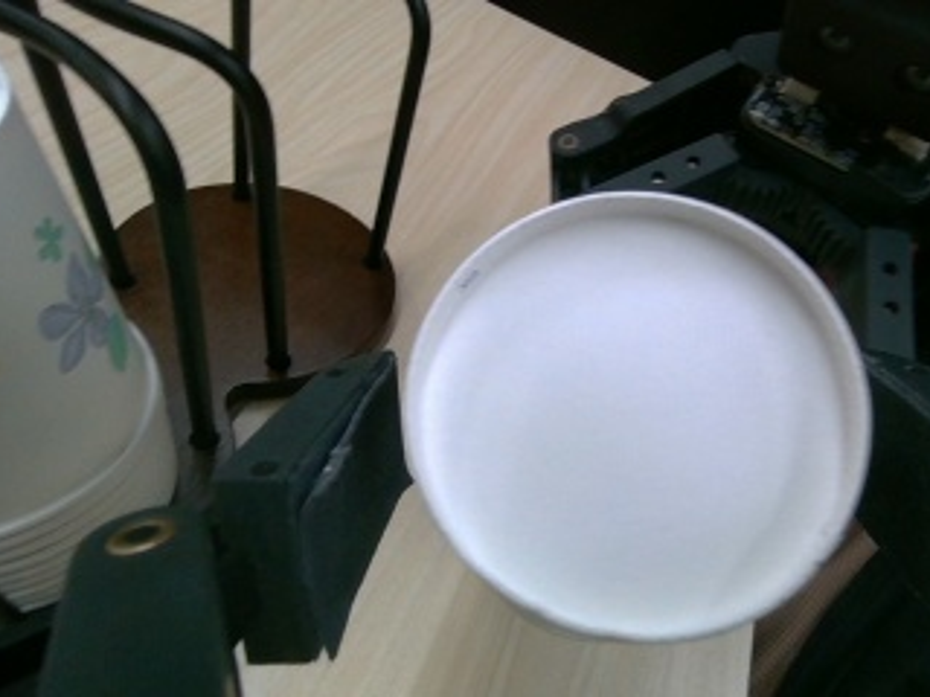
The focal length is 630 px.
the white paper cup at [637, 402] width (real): 54 mm
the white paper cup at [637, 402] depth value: 76 mm
